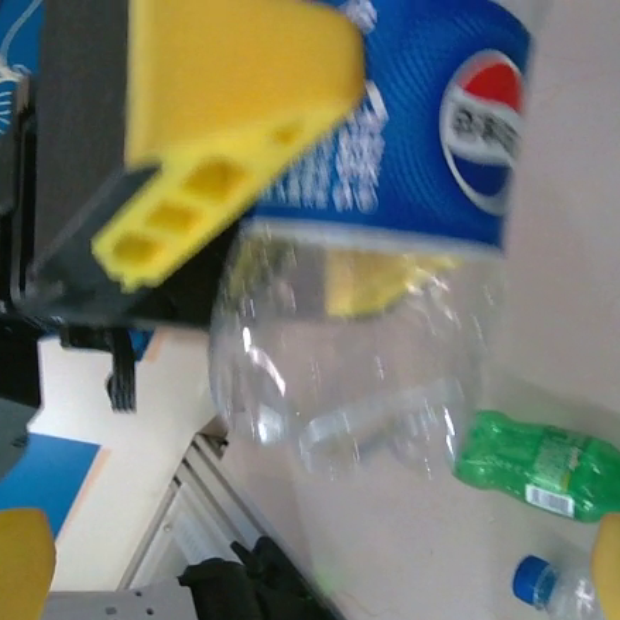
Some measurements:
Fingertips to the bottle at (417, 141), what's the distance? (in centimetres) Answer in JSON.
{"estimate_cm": 6.8}
